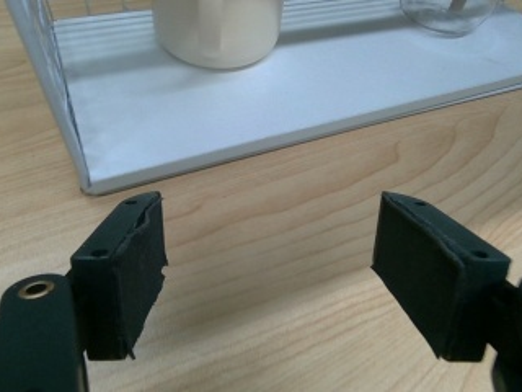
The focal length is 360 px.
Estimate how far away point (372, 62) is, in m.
0.251
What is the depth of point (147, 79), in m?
0.219
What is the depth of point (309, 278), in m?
0.167
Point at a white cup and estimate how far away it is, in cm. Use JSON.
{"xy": [216, 33], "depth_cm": 20.6}
